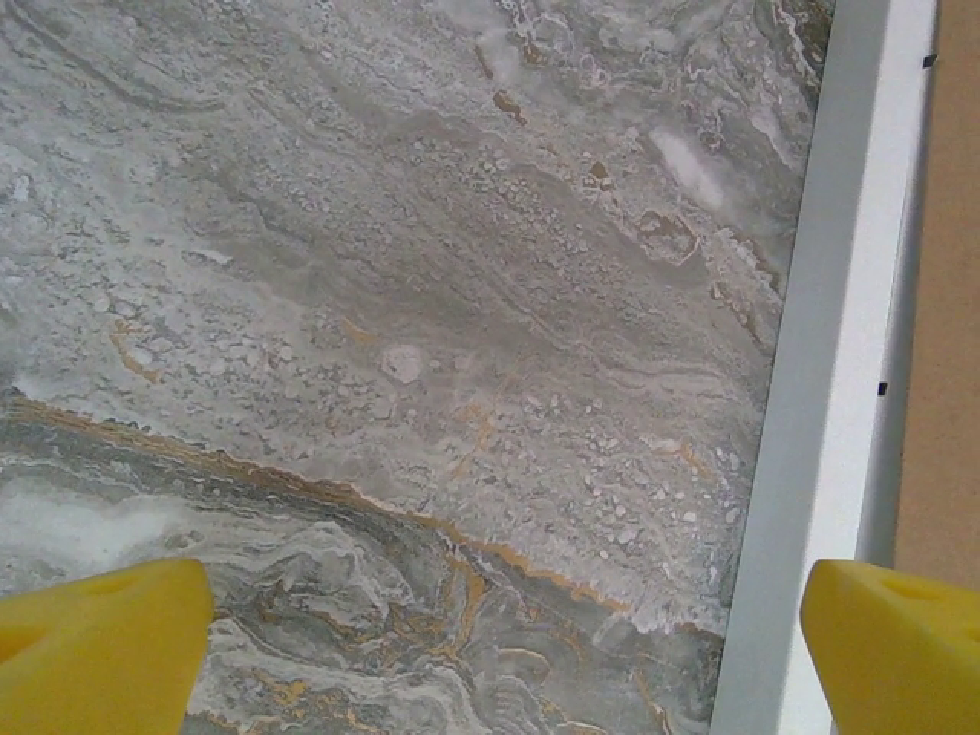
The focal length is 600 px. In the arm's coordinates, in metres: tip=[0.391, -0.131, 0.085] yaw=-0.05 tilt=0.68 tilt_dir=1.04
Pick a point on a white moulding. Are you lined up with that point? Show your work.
White moulding: at (821, 481)
Going straight down, the gripper lands at: (414, 538)
Offset right in the image ≈ 0.111 m
Offset up in the image ≈ 0.014 m
Image right, in the arm's axes = (cos(yaw), sin(yaw)) = (cos(-0.05), sin(-0.05)) = (0.999, -0.050)
Image up, in the arm's axes = (-sin(yaw), cos(yaw)) = (0.050, 0.999)
Move = offset right × image right + offset up × image up = 0.111 × (0.999, -0.050) + 0.014 × (0.050, 0.999) = (0.112, 0.008) m
Goal = tip + move = (0.391, -0.131) + (0.112, 0.008) = (0.503, -0.123) m
Length of the move = √(0.112² + 0.008²) = 0.112 m
Lined up (within 0.02 m)? 0.112 ≥ 0.02, so no
